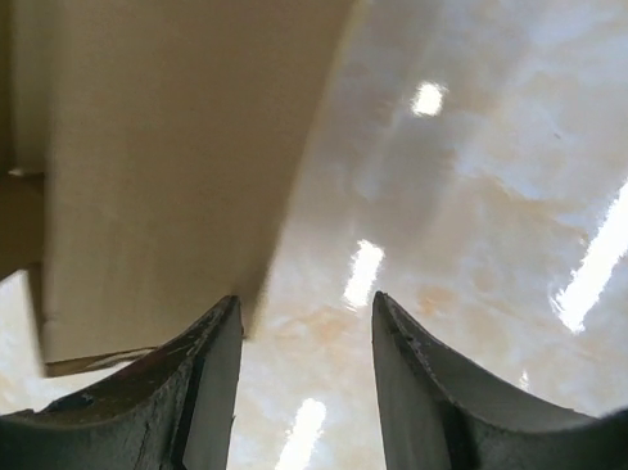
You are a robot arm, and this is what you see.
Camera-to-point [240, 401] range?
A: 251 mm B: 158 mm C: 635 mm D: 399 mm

A

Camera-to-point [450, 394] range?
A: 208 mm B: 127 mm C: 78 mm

C

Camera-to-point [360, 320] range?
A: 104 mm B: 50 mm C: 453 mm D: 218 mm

D

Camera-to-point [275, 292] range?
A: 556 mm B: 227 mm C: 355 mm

B

